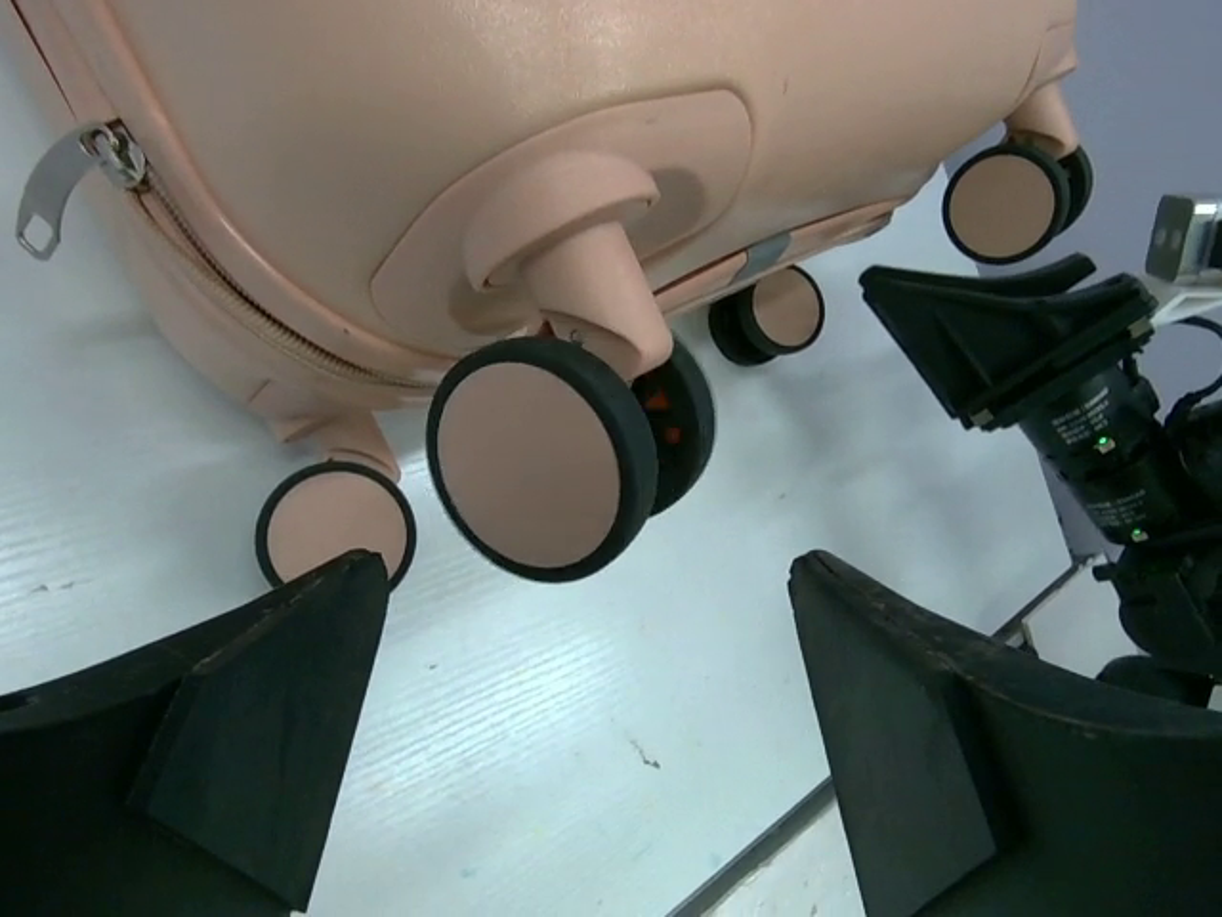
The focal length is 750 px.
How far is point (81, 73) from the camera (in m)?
0.168
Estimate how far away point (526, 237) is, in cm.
15.0
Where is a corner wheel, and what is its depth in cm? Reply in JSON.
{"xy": [770, 319], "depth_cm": 44.7}
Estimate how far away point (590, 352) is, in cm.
16.2
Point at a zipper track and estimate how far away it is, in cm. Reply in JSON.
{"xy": [239, 304], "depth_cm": 19.2}
